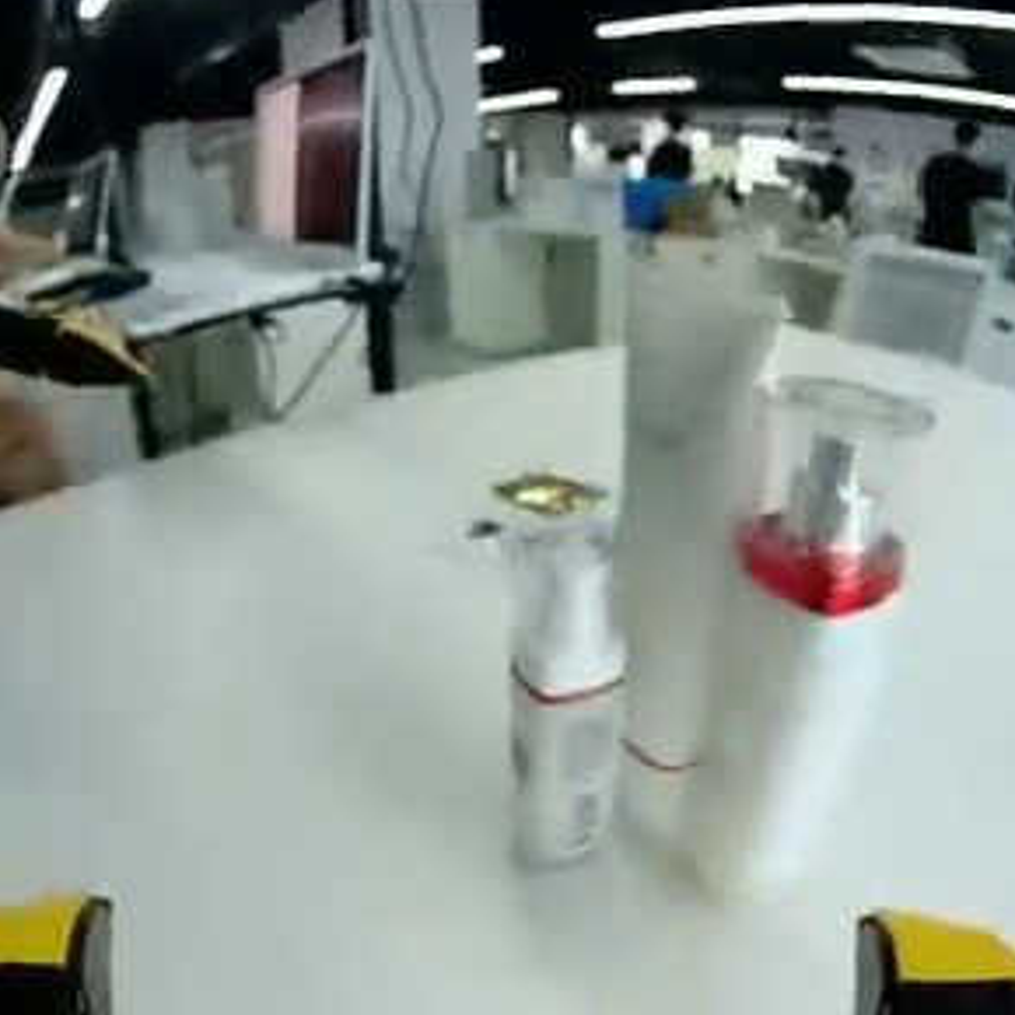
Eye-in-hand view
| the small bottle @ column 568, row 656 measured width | 3.0 centimetres |
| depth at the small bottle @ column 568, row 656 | 19.2 centimetres |
